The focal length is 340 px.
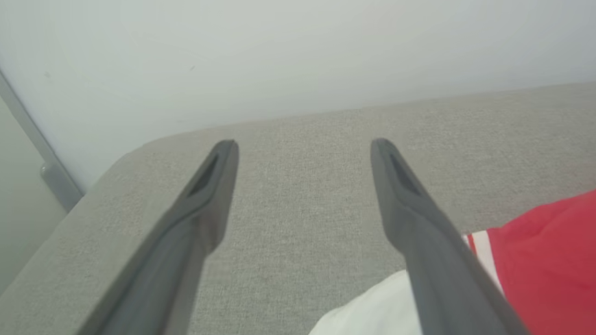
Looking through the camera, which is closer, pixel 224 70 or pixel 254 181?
pixel 254 181

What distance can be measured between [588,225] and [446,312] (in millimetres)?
234

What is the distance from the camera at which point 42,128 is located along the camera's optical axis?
2.480 feet

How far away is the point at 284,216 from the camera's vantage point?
0.32m

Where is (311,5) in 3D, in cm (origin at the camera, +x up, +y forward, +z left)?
(27.0, 53.1, -2.1)

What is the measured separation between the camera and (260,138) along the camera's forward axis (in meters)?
0.45

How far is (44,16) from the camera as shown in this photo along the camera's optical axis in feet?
1.93

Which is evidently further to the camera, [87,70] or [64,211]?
[64,211]

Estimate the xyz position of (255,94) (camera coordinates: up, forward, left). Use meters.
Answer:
(0.143, 0.645, 0.083)

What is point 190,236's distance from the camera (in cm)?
7.7

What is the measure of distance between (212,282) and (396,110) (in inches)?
11.99

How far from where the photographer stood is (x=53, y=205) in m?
0.79

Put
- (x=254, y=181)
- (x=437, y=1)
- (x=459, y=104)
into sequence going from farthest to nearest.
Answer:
1. (x=437, y=1)
2. (x=459, y=104)
3. (x=254, y=181)

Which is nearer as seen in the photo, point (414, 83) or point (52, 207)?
point (414, 83)

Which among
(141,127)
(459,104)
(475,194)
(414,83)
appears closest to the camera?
(475,194)

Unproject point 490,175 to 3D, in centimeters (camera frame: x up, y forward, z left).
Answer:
(-0.7, 30.4, -17.9)

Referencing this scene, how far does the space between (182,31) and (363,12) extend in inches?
12.59

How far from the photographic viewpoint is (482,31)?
52.6 centimetres

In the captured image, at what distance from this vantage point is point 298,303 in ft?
0.83

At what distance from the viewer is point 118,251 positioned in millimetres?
340

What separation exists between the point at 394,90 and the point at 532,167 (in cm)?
34.3

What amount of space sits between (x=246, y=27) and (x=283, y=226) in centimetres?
39.9

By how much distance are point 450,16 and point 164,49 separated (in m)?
0.51
